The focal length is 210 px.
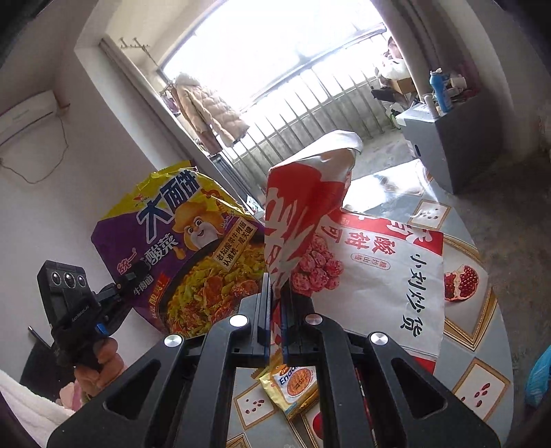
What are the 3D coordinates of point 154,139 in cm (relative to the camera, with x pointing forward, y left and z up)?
(124.2, 85.5, 63.1)

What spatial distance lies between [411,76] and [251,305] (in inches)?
62.55

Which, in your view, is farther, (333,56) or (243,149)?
(243,149)

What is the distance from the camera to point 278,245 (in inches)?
3.88

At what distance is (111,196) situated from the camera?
1217 millimetres

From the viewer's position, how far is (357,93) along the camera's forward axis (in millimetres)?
1755

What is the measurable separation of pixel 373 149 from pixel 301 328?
207.2 cm

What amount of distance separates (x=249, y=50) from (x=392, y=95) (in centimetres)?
167.7

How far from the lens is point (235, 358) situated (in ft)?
0.222

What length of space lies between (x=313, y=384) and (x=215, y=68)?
9.563ft

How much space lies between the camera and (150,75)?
2052mm

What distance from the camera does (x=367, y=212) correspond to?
0.405 meters

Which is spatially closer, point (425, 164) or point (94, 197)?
point (425, 164)

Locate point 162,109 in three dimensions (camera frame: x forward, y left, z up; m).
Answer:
(1.206, 0.814, 0.863)

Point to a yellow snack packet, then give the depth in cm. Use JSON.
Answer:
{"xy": [293, 379], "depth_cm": 22.5}

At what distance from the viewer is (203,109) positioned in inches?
65.71

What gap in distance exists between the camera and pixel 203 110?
167.2 cm

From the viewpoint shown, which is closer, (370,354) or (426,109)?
(370,354)
